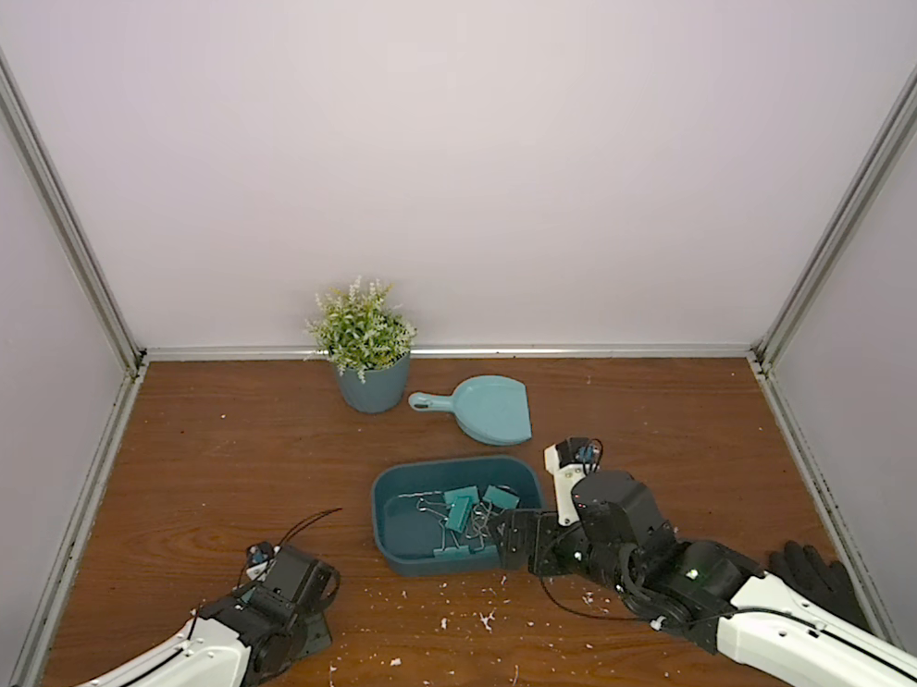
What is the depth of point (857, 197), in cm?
98.5
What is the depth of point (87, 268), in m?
1.091
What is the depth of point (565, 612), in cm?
61.9
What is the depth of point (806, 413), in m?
1.192
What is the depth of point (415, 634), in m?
0.898
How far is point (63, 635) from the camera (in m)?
0.921
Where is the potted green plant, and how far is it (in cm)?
(359, 327), 102.9 cm
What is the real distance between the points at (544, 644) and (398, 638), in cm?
19.4
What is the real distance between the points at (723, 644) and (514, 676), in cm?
37.4
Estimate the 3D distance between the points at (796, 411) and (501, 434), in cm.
54.7
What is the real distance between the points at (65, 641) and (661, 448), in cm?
95.0
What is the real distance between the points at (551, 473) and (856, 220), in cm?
68.6
